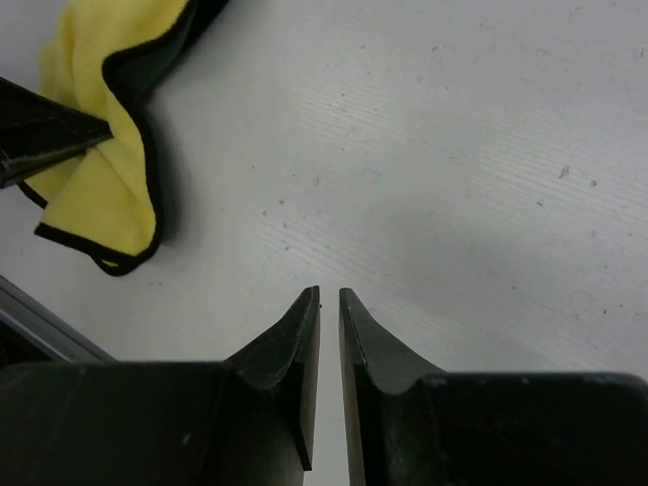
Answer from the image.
Which image half, right or left, should the arm drop a lid in so it is on the other side from the part of the towel located at (113, 48)? Answer: right
For a person standing where the camera is and facing the same way, which hand, right or left, is farther from the towel located at (113, 48)? Answer: right
